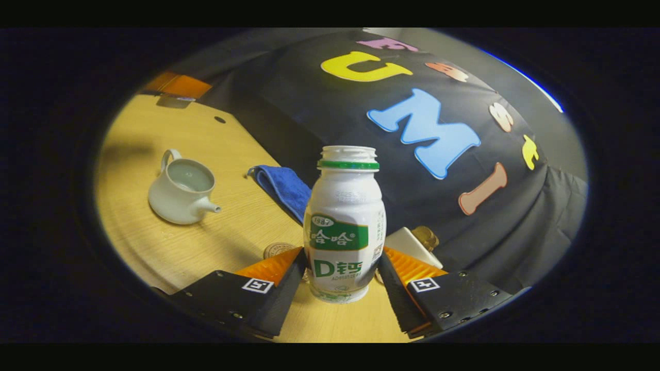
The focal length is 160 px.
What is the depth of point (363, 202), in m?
0.097
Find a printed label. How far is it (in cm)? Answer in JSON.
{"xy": [337, 240], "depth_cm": 9.8}
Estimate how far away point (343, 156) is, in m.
0.097
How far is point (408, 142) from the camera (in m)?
0.444
